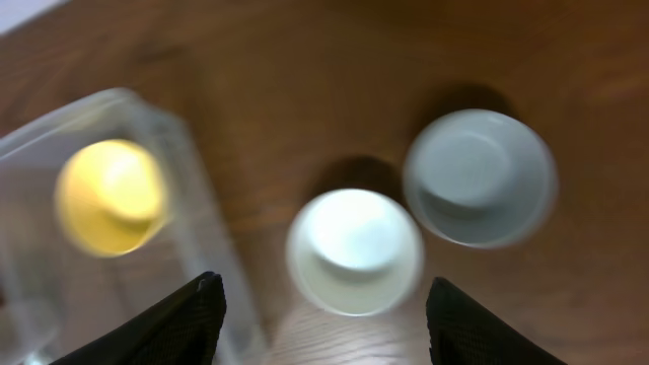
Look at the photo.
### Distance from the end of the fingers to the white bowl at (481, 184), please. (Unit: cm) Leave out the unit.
27.9

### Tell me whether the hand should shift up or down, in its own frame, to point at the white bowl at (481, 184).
down

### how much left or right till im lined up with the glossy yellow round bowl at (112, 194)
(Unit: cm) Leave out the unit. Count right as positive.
-22.2

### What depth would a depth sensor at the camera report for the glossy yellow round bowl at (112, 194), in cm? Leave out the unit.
34.3

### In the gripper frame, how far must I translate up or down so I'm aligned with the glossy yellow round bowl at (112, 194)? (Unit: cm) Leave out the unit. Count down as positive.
8.4

